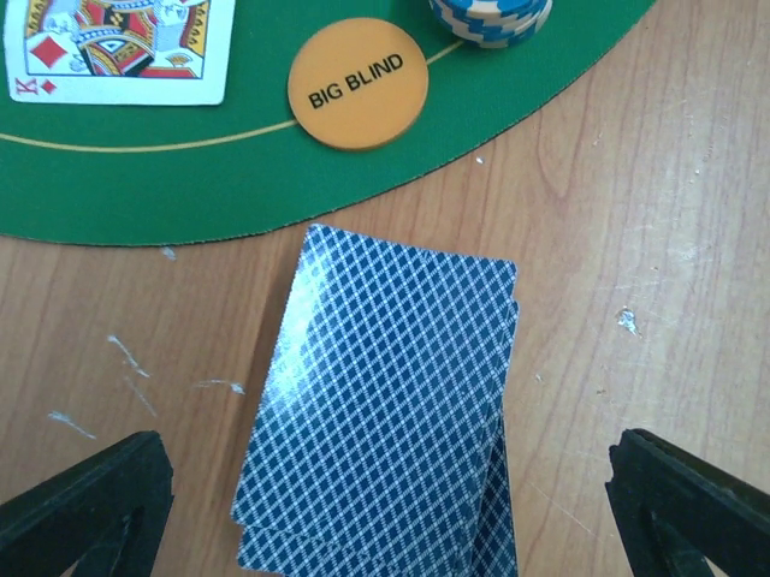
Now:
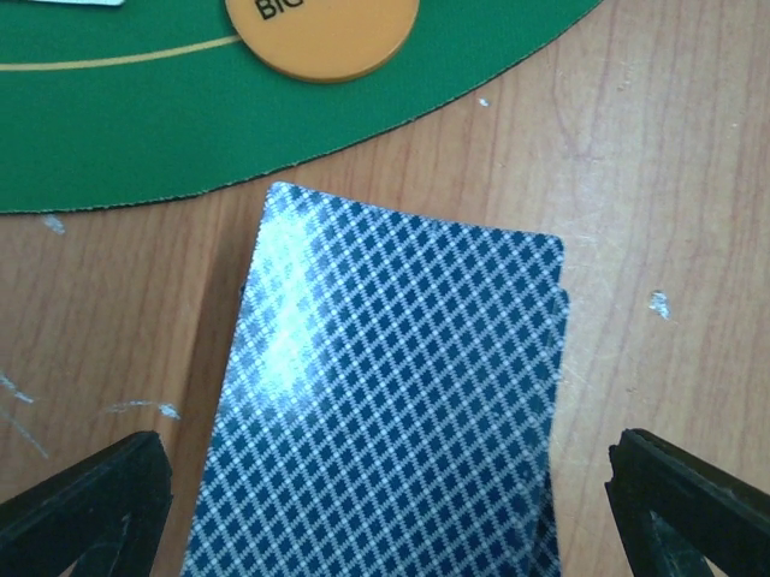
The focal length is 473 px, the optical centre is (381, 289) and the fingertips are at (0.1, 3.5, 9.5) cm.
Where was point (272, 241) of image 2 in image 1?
[308, 266]
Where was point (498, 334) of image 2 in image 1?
[467, 334]
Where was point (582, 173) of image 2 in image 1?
[561, 214]
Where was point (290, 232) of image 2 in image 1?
[321, 259]
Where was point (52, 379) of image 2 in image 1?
[161, 361]
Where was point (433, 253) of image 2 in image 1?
[424, 274]
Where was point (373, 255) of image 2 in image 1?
[380, 275]
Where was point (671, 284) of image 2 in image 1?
[639, 304]
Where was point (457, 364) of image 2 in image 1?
[432, 361]
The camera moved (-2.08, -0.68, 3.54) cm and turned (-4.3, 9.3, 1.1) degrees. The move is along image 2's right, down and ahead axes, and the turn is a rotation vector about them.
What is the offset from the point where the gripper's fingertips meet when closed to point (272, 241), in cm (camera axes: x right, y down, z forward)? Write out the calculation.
Same point in image 1: (308, 266)
Lens distortion: small
Without the rotation = (308, 266) rotated by (4.3, -9.3, -1.1) degrees = (225, 231)
Parallax in x = 225 - 272 = -47 px
Pixels from centre = 225 - 381 = -156 px
Depth = (focal length * move right - pixels from centre * move ahead) / parallax = (473 * (-2.08) - (-156) * 3.54) / (-47) = (-983.84 - (-552.24)) / (-47) = -431.6 / (-47) = 9.2 cm
Right of the camera = (x - centre x) * depth / focal length = (272 - 381) * 9.2 / 473 = -2.1 cm
Down from the camera = (y - centre y) * depth / focal length = (241 - 289) * 9.2 / 473 = -0.9 cm
From the fingertips = (right, down, depth) - fingertips = (-2.1, -0.9, 9.2) - (0.1, 3.5, 9.5) = (-2.2, -4.4, -0.3) cm
If I closed now, would that point be between the fingertips? no
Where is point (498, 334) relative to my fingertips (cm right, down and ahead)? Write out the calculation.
Same point in image 1: (467, 334)
Lens distortion: small
Without the rotation = (467, 334) rotated by (4.3, -9.3, -1.1) degrees = (390, 297)
Parallax in x = 390 - 498 = -108 px
Pixels from centre = 390 - 381 = 9 px
Depth = (focal length * move right - pixels from centre * move ahead) / parallax = (473 * (-2.08) - 9 * 3.54) / (-108) = (-983.84 - 31.86) / (-108) = -1015.7 / (-108) = 9.4 cm
Right of the camera = (x - centre x) * depth / focal length = (498 - 381) * 9.4 / 473 = 2.3 cm
Down from the camera = (y - centre y) * depth / focal length = (334 - 289) * 9.4 / 473 = 0.9 cm
From the fingertips = (right, down, depth) - fingertips = (2.3, 0.9, 9.4) - (0.1, 3.5, 9.5) = (2.2, -2.6, -0.1) cm
If I closed now, would that point be between the fingertips? no
